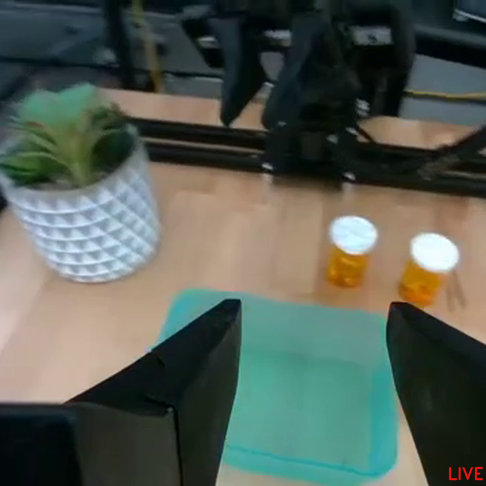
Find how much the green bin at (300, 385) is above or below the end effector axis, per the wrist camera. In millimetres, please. down: 195 mm
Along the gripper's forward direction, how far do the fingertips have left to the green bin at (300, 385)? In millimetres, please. about 231 mm
